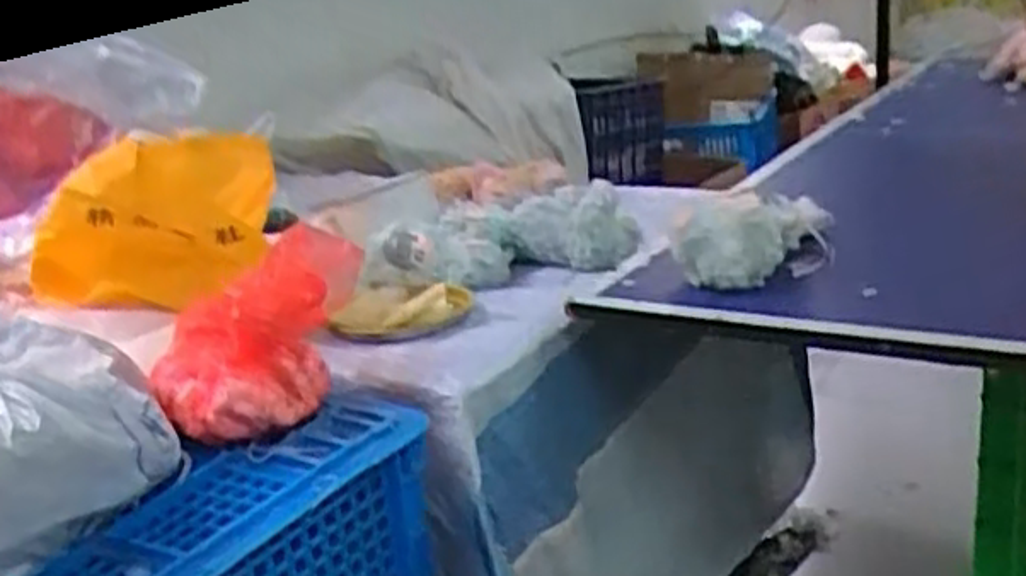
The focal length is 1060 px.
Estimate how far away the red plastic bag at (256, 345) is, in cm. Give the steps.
Opposite edges: (162, 409), (362, 253)
True size ≈ 20.1 cm
Size in the image = √((362 − 162)² + (409 − 253)²) = 254 px
Depth = focal length × true size ÷ size in the image = 1060 × 20.1 ÷ 254 = 83.9 cm
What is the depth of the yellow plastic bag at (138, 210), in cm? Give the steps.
Opposite edges: (39, 221), (265, 221)
True size ≈ 19.8 cm
Size in the image = 265 − 39 = 226 px
Depth = focal length × true size ÷ size in the image = 1060 × 19.8 ÷ 226 = 92.9 cm
